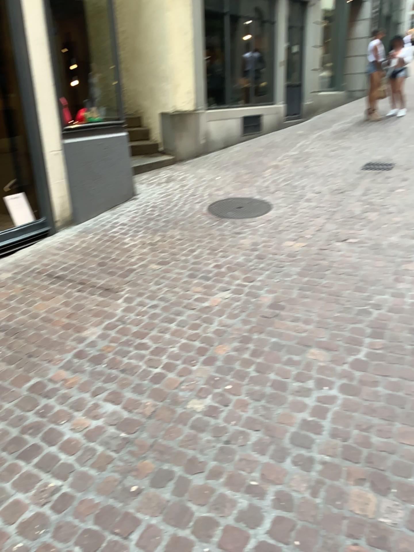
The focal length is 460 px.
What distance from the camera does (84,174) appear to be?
4852mm

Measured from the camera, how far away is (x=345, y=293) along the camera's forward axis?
124 inches

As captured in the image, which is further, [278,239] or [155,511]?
[278,239]

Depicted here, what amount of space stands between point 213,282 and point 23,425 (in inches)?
66.5

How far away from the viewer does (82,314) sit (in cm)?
313

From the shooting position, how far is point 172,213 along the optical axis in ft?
16.3

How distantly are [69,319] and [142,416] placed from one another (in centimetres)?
113

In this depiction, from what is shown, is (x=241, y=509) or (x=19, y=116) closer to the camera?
(x=241, y=509)

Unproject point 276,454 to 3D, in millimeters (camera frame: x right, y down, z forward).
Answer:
(294, 779, 1923)

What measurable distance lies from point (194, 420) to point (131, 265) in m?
1.92

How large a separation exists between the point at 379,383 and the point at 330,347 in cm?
38

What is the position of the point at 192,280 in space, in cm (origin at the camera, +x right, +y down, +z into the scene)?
(-11, 8, 351)

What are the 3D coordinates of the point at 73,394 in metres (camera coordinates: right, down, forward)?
(-0.69, 0.65, 2.38)

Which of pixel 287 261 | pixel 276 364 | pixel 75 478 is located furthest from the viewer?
pixel 287 261

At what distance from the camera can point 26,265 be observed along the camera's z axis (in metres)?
3.97

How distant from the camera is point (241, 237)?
425 centimetres

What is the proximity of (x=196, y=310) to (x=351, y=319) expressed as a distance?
1.00 meters

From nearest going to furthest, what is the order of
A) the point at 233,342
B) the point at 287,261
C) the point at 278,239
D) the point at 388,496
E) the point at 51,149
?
the point at 388,496 → the point at 233,342 → the point at 287,261 → the point at 278,239 → the point at 51,149

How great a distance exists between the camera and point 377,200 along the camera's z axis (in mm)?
4906

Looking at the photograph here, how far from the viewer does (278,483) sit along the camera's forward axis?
179cm

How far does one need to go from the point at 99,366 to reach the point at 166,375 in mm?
401

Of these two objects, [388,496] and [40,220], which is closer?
[388,496]

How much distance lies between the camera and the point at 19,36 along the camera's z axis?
4.12 metres
